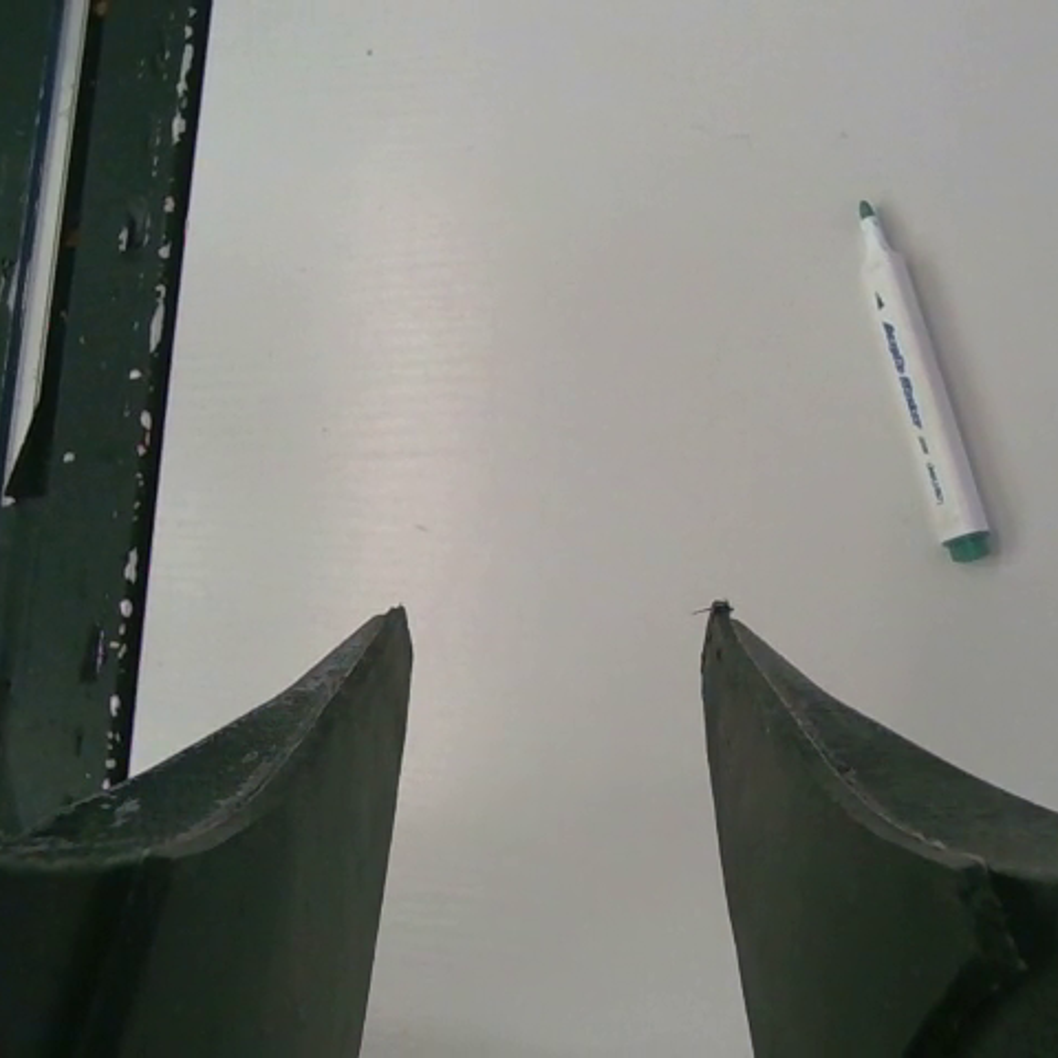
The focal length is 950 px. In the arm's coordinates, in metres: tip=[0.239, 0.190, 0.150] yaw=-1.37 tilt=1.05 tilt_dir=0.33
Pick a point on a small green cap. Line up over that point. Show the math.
Small green cap: at (968, 549)
Where the gripper would land: (659, 652)
Error right in the picture ≈ 0.088 m
Error up in the picture ≈ 0.028 m
Picture right, in the arm's axes = (cos(yaw), sin(yaw)) = (cos(-1.37), sin(-1.37)) = (0.199, -0.980)
Picture up, in the arm's axes = (-sin(yaw), cos(yaw)) = (0.980, 0.199)
Move = error right × picture right + error up × picture up = 0.088 × (0.199, -0.980) + 0.028 × (0.980, 0.199) = (0.045, -0.081) m
Target = tip + move = (0.239, 0.190) + (0.045, -0.081) = (0.284, 0.109) m
Length of the move = √(0.045² + (-0.081)²) = 0.093 m
Lined up to begin with (within 0.02 m)? 0.093 ≥ 0.02, so no
